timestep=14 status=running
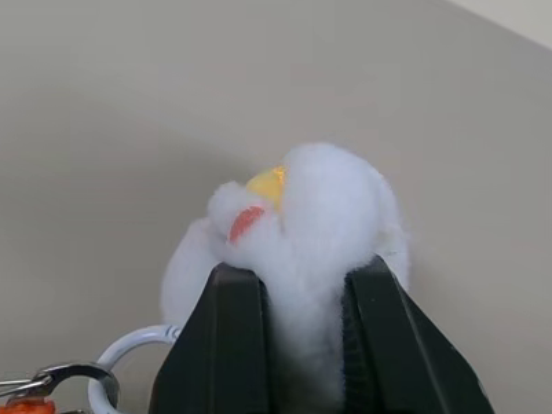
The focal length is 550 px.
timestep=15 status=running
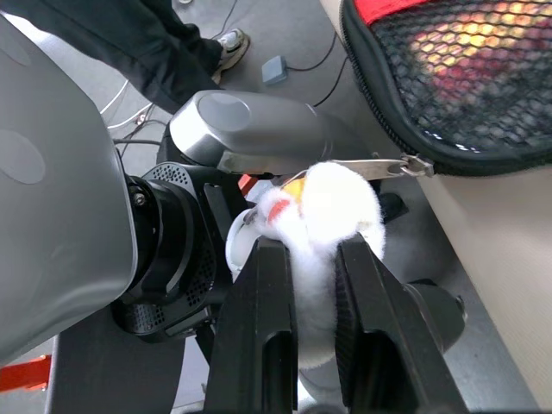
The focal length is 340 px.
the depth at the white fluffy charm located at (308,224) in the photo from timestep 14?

8.0 centimeters from the camera.

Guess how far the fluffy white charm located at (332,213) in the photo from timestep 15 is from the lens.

Looks like 8.4 centimeters.

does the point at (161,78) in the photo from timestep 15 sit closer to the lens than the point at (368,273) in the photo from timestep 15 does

Nope.

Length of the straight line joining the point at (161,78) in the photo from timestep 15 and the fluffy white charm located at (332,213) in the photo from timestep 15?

Roughly 91.4 centimeters in a straight line.

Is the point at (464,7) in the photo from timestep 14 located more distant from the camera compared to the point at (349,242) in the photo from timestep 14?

Yep.

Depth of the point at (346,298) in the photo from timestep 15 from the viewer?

7.1 centimeters, roughly.

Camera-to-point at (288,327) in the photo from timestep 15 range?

Approximately 6.3 centimeters.

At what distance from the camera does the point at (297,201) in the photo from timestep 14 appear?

Close to 8.4 centimeters.

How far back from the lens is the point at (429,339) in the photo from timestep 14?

Somewhere near 6.8 centimeters.

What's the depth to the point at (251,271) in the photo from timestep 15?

I'd estimate 7.4 centimeters.

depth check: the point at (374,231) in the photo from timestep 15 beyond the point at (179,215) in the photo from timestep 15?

Nope.

